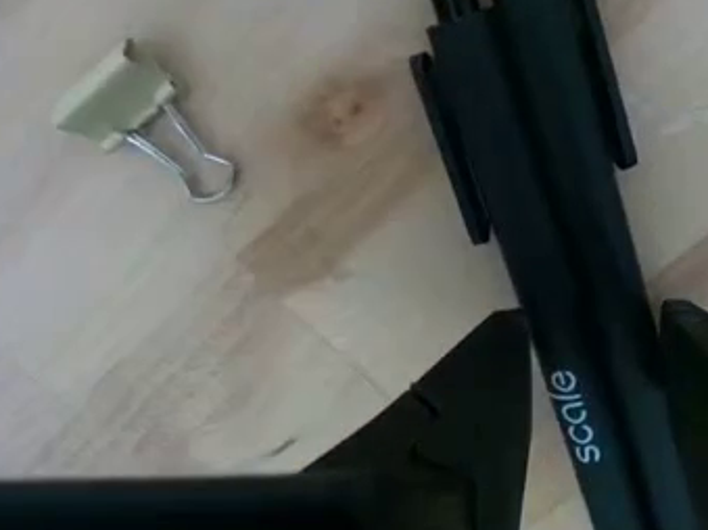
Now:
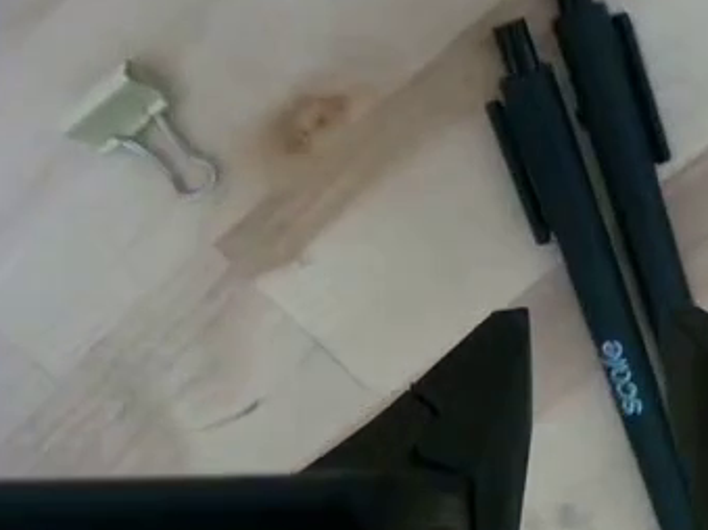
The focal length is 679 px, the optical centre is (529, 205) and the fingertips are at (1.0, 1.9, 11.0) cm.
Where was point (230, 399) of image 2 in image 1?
[260, 435]
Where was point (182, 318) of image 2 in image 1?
[205, 339]
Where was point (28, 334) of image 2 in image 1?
[38, 357]
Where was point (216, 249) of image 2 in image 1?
[239, 261]
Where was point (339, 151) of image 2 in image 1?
[377, 145]
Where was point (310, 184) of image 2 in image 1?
[344, 185]
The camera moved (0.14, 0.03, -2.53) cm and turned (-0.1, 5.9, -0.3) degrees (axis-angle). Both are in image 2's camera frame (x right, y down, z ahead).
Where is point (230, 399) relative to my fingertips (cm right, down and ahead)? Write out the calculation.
Match in image 1: (260, 435)
Lens distortion: small
Corrected for the turn = (260, 435) rotated by (0.1, -5.9, 0.3) degrees = (174, 443)
Disparity in x = 174 - 230 = -56 px
Pixels from centre = 174 - 529 = -355 px
Depth = (focal length * move right - pixels from centre * move ahead) / disparity = (679 * 0.14 - (-355) * (-2.53)) / (-56) = (95.06 - 898.15) / (-56) = -803.09 / (-56) = 14.3 cm
Right of the camera = (x - centre x) * depth / focal length = (230 - 529) * 14.3 / 679 = -6.3 cm
Down from the camera = (y - centre y) * depth / focal length = (399 - 205) * 14.3 / 679 = 4.1 cm
From the fingertips = (right, down, depth) - fingertips = (-6.3, 4.1, 14.3) - (1.0, 1.9, 11.0) = (-7.3, 2.2, 3.3) cm
Between the fingers? no
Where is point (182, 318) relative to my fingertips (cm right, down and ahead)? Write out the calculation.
Match in image 1: (205, 339)
Lens distortion: small
Corrected for the turn = (205, 339) rotated by (0.1, -5.9, 0.3) degrees = (114, 343)
Disparity in x = 114 - 182 = -68 px
Pixels from centre = 114 - 529 = -415 px
Depth = (focal length * move right - pixels from centre * move ahead) / disparity = (679 * 0.14 - (-415) * (-2.53)) / (-68) = (95.06 - 1049.95) / (-68) = -954.89 / (-68) = 14.0 cm
Right of the camera = (x - centre x) * depth / focal length = (182 - 529) * 14.0 / 679 = -7.2 cm
Down from the camera = (y - centre y) * depth / focal length = (318 - 205) * 14.0 / 679 = 2.3 cm
From the fingertips = (right, down, depth) - fingertips = (-7.2, 2.3, 14.0) - (1.0, 1.9, 11.0) = (-8.2, 0.4, 3.0) cm
Between the fingers? no
